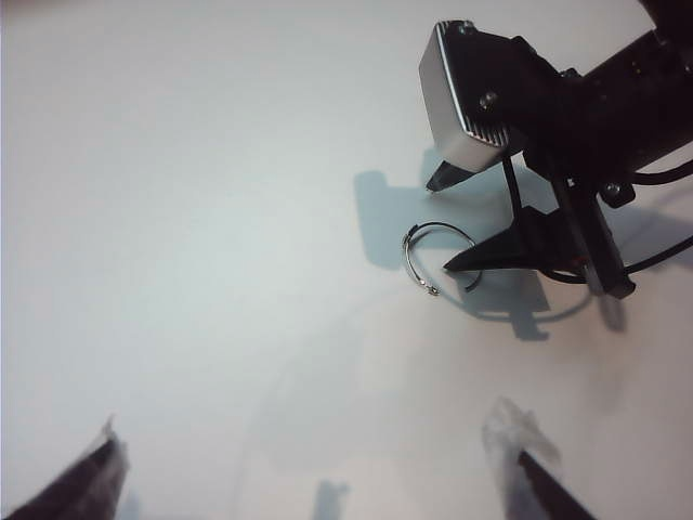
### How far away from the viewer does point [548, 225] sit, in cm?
24.8 centimetres

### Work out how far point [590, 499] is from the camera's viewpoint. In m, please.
0.257 metres

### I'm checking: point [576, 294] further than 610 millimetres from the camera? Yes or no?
no

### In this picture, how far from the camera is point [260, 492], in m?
0.235 metres

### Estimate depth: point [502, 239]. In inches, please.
10.6 inches

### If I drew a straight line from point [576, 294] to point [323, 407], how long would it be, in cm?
18.4 centimetres

